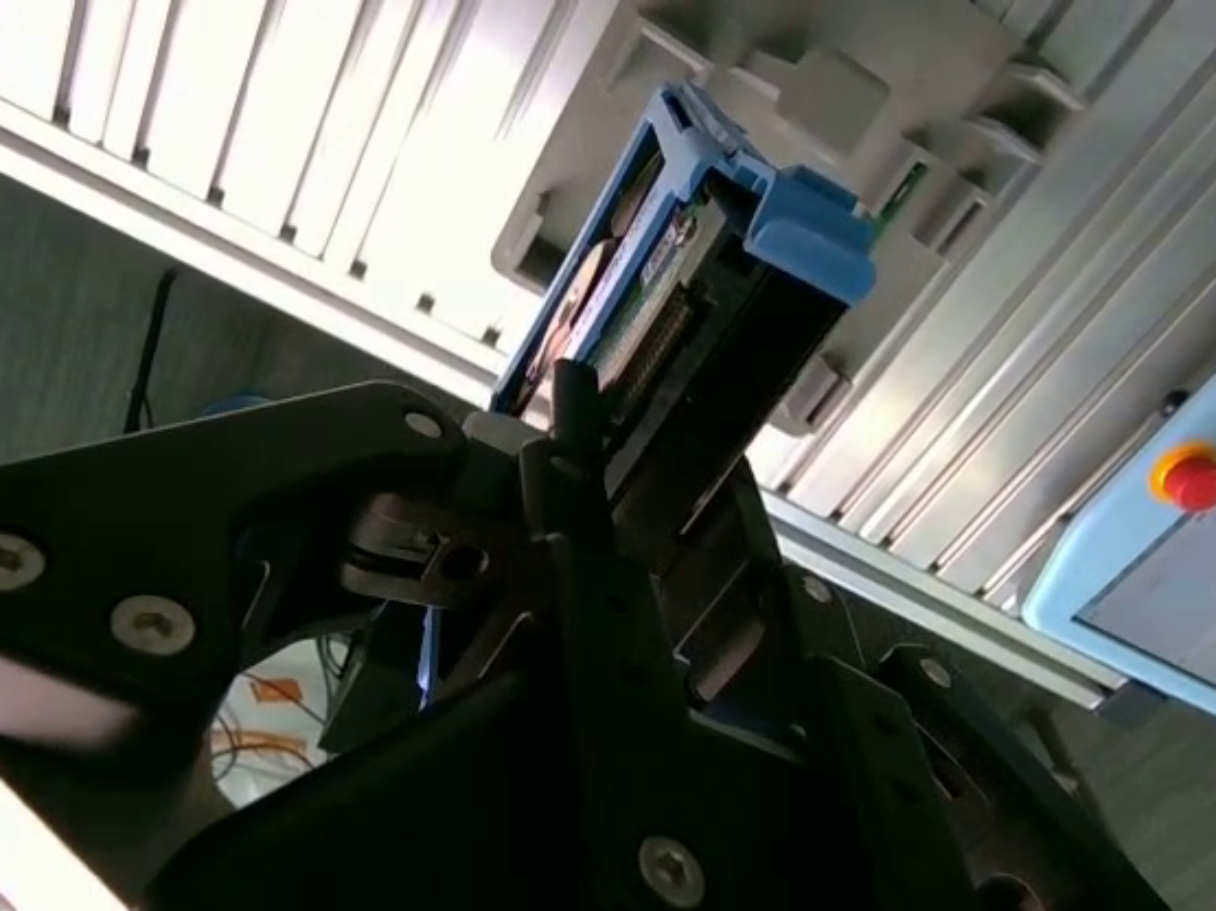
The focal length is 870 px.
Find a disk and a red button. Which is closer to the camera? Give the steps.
Disk: pixel (693, 287), depth ≈ 13.4 cm
Red button: pixel (1192, 474), depth ≈ 45.0 cm
Compare the depths: 13.4 < 45.0
Closer: disk
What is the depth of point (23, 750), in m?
0.069
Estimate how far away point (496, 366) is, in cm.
49.0
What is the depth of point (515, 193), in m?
0.442
